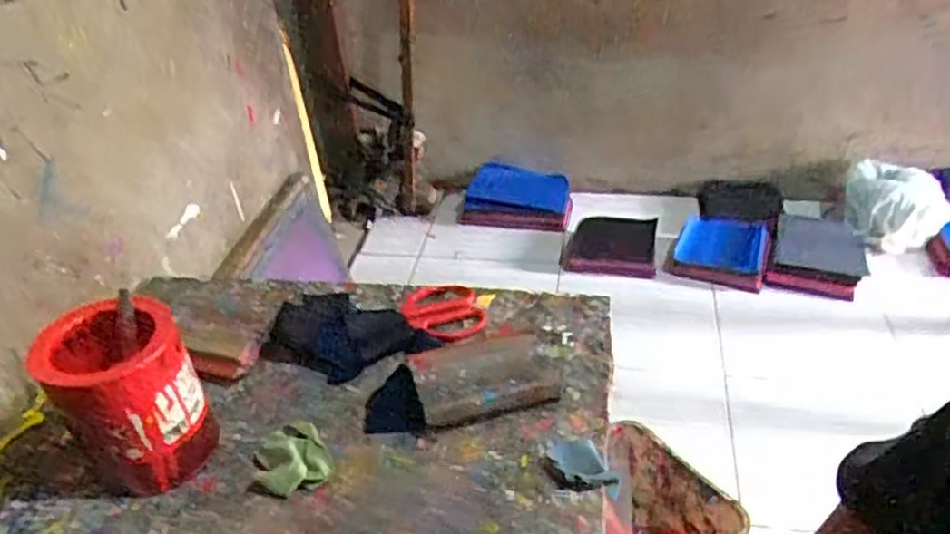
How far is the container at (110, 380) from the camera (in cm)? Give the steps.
Opposite edges: (82, 305), (165, 491)
Physical size ≈ 17.5 cm
Apparent size = √((165 - 82)² + (491 - 305)²) = 204 px
Focal length ≈ 710 px
Distance from the camera = focal length × physical size / apparent size = 710 × 17.5 / 204 = 60.9 cm
